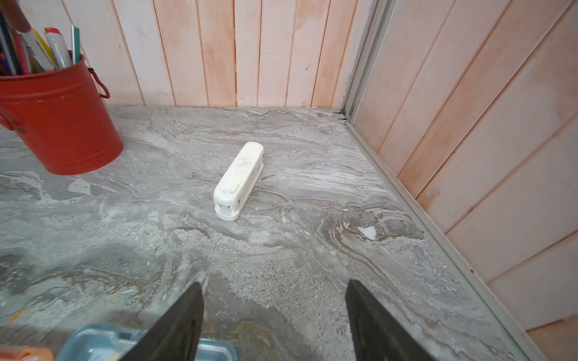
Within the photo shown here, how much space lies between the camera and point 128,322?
0.16 meters

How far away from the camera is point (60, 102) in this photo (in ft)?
0.74

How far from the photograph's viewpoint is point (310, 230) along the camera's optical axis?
240 millimetres

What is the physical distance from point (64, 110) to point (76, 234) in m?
0.13

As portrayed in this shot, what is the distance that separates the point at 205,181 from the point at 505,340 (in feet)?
1.14

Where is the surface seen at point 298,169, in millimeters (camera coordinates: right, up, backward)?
(33, 12, -319)

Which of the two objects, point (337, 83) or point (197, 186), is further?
point (337, 83)

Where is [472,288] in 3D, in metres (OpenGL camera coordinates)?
(0.204, -0.108, -0.210)

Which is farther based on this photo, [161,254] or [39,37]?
[39,37]

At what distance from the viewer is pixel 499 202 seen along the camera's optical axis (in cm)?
25.7

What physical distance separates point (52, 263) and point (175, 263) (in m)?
0.11

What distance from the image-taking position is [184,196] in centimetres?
26.1

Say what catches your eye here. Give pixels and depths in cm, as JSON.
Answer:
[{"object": "white stick", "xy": [239, 180], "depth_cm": 23.5}, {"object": "light blue pillbox", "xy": [103, 344], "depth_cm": 14.5}]

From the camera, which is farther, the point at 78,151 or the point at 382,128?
the point at 382,128

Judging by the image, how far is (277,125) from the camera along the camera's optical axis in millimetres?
413

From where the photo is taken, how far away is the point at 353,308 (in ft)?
0.28

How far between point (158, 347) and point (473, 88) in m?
0.41

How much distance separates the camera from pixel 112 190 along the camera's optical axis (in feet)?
0.84
